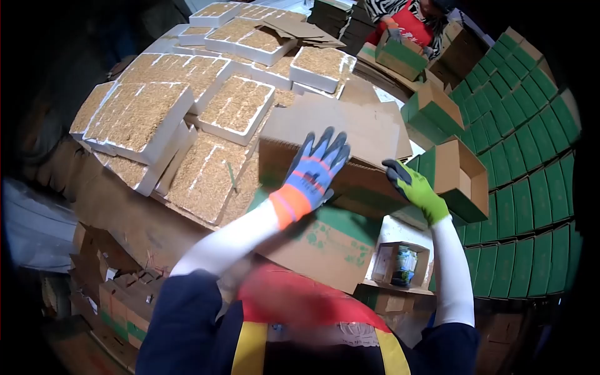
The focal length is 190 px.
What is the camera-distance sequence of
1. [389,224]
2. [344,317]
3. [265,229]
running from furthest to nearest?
[389,224], [265,229], [344,317]

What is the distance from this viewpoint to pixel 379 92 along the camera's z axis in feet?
2.980

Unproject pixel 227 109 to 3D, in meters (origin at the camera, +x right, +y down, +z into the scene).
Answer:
(-0.223, -0.255, 0.562)

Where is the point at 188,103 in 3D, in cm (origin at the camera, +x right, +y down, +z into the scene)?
(-30.1, -23.7, 43.8)

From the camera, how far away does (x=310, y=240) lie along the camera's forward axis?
57.7cm

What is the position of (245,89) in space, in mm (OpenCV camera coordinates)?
(-177, -344, 597)

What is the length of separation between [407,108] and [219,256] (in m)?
1.002

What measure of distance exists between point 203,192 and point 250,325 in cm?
45.6

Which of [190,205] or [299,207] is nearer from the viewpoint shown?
[299,207]

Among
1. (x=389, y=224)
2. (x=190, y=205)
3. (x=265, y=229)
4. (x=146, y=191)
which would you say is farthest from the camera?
(x=389, y=224)

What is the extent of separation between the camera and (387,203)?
59.1 centimetres

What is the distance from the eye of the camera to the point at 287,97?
68.9 centimetres

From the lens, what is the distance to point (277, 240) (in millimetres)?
558

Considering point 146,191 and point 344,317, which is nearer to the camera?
point 344,317

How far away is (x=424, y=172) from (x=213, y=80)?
2.455 ft

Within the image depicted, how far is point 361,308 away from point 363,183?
0.313 meters

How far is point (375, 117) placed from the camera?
616 mm

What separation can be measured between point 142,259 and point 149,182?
122.5cm

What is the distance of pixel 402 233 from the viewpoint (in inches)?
27.06

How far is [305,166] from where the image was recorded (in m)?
0.340

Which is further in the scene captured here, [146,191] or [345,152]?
[146,191]

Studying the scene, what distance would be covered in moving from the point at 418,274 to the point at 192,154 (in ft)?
2.960

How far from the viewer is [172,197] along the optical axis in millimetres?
516
